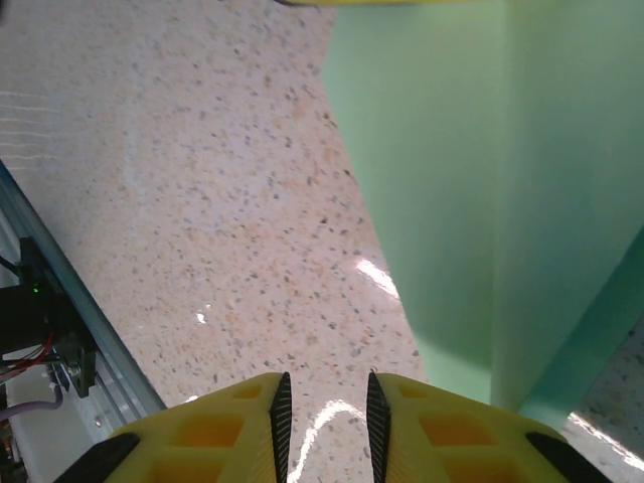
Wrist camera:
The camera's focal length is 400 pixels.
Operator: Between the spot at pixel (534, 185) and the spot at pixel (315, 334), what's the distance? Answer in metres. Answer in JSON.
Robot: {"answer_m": 0.092}
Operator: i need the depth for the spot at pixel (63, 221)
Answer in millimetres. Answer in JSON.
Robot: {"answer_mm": 351}
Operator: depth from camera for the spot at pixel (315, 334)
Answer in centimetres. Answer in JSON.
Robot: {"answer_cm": 15.0}
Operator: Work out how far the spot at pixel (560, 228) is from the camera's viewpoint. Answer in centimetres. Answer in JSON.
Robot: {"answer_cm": 8.8}
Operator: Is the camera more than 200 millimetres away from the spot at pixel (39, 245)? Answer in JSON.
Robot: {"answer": true}
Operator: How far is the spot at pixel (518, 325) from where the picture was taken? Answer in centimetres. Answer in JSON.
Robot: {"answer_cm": 9.7}
